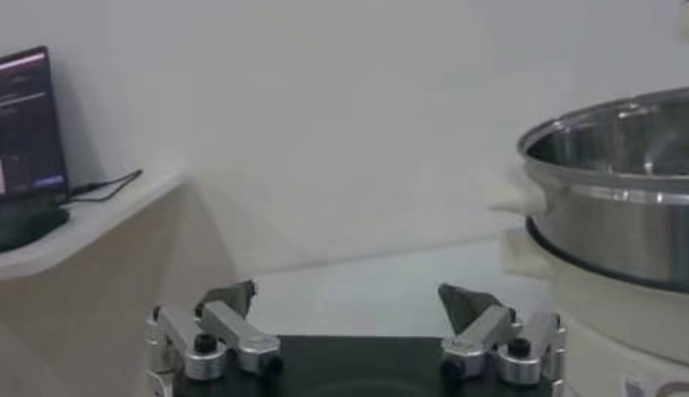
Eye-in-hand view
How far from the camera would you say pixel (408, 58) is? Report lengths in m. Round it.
0.72 meters
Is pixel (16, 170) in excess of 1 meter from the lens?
no
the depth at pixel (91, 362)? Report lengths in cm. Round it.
96 centimeters
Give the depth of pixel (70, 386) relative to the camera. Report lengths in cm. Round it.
99 centimeters
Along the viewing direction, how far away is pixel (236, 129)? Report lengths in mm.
783 millimeters
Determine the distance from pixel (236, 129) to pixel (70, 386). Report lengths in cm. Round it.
67 centimeters
